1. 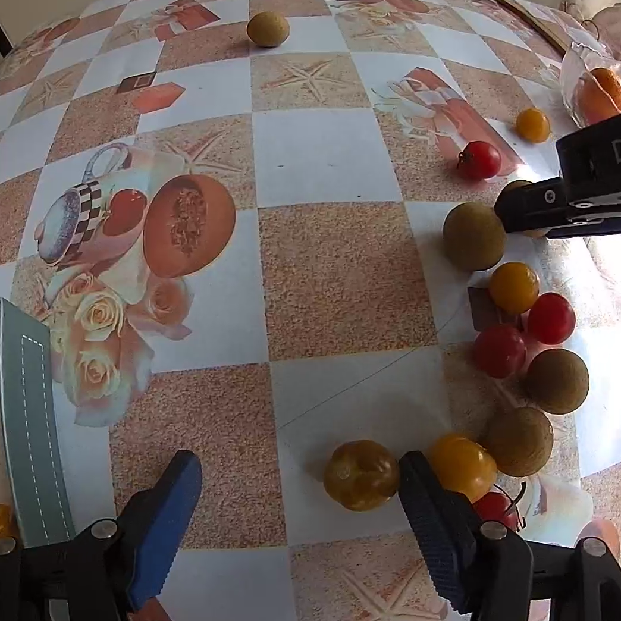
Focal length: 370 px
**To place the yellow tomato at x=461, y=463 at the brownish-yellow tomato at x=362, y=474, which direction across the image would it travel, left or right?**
left

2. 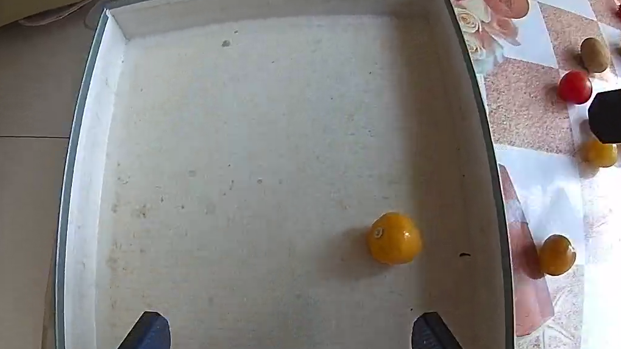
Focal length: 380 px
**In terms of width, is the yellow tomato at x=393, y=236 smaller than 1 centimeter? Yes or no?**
no

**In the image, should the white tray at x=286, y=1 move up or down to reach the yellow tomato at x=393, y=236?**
down

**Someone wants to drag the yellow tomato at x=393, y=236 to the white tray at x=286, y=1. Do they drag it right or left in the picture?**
left

